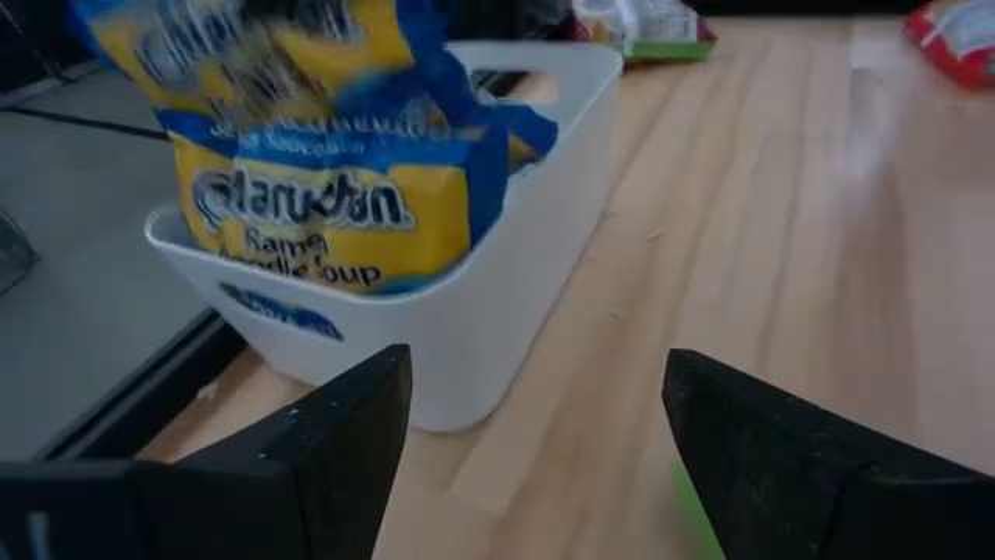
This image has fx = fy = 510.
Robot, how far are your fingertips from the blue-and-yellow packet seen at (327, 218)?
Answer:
0.083 metres
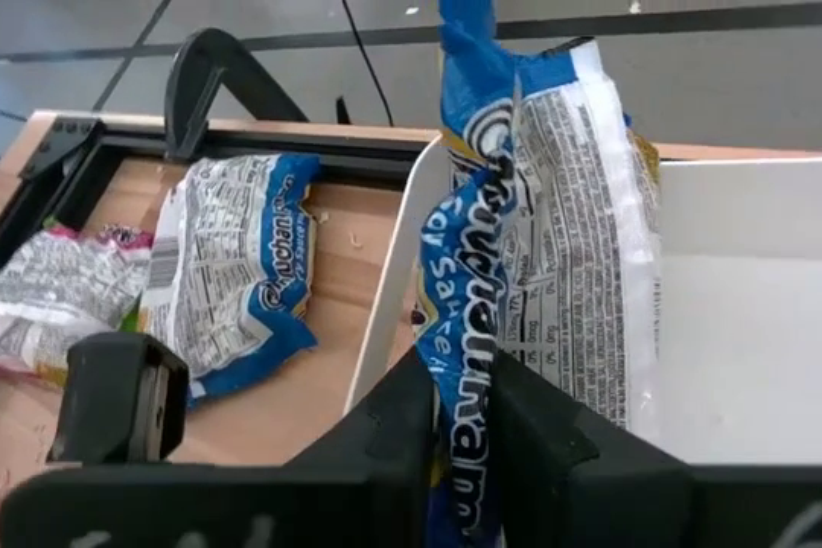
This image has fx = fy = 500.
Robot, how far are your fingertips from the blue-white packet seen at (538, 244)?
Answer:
0.031 metres
